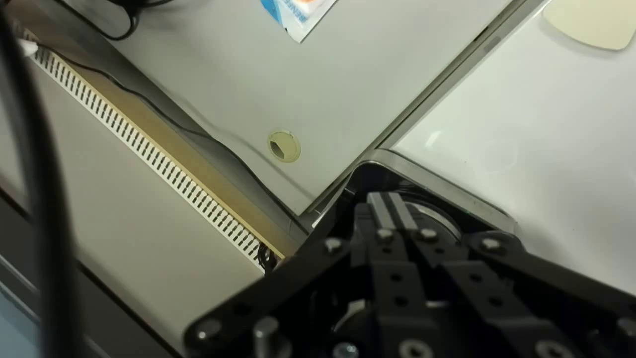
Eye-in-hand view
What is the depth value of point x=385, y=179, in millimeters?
The depth is 435mm.
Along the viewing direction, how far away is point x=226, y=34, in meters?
I'd estimate 0.702m.
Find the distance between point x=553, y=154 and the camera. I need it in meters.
Close to 0.396m.
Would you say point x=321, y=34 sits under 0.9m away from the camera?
yes
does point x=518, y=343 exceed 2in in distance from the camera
yes
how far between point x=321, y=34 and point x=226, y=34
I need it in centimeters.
It's about 19.6cm.
